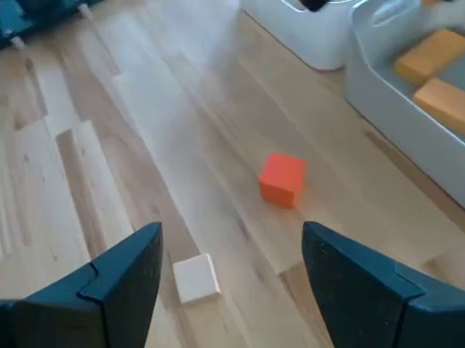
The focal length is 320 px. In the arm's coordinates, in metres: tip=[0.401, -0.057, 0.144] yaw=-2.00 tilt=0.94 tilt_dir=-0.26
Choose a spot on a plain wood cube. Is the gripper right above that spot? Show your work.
Plain wood cube: at (195, 277)
Where the gripper would land: (265, 312)
Offset right in the image ≈ -0.049 m
Offset up in the image ≈ 0.024 m
Image right, in the arm's axes = (cos(yaw), sin(yaw)) = (cos(-2.00), sin(-2.00)) = (-0.416, -0.909)
Image up, in the arm's axes = (-sin(yaw), cos(yaw)) = (0.909, -0.416)
Move = offset right × image right + offset up × image up = -0.049 × (-0.416, -0.909) + 0.024 × (0.909, -0.416) = (0.042, 0.035) m
Target = tip + move = (0.401, -0.057) + (0.042, 0.035) = (0.443, -0.022) m
Distance to move = √(0.042² + 0.035²) = 0.055 m
Lined up (within 0.02 m)? 0.055 ≥ 0.02, so no
